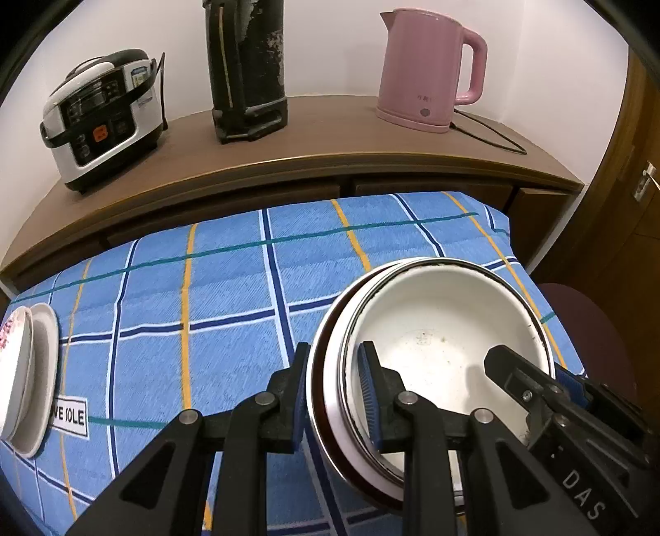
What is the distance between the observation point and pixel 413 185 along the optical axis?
1.041 ft

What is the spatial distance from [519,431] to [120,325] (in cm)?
30.0

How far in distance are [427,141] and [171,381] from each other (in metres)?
0.424

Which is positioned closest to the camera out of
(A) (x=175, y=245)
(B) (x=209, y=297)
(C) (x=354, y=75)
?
(B) (x=209, y=297)

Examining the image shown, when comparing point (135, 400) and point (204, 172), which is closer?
point (135, 400)

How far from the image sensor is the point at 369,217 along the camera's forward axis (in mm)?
261

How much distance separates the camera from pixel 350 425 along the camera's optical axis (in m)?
0.079

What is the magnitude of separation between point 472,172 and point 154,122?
19.80 inches

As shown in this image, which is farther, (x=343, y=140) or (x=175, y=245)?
(x=343, y=140)

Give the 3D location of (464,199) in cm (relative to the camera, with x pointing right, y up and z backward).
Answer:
(18.2, 11.6, -30.3)

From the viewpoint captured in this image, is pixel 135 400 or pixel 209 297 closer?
pixel 135 400

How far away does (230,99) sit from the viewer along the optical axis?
23.4cm

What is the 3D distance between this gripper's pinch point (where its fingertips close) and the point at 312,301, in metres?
0.070

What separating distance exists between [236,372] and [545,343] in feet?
0.625

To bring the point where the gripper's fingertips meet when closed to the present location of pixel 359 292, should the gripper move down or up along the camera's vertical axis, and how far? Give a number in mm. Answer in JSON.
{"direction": "up", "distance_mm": 31}

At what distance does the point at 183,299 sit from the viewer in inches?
7.40

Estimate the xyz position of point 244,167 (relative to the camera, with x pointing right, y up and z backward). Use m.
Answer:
(-0.095, 0.126, -0.242)

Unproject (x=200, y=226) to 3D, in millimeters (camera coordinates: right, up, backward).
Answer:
(-143, 63, -244)

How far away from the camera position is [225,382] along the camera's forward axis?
0.153m

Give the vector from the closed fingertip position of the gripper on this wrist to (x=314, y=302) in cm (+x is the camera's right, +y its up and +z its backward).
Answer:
(-1.4, 2.0, -6.4)

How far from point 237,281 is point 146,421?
138mm

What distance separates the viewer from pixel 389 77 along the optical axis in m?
0.314

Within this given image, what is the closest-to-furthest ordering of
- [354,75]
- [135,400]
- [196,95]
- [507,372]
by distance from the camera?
[507,372] < [135,400] < [196,95] < [354,75]

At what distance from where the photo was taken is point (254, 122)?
0.275 metres

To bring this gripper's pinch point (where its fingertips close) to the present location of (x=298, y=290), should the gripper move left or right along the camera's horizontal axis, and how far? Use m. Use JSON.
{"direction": "left", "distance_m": 0.027}

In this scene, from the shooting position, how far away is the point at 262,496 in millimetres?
44

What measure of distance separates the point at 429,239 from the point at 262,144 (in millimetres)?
229
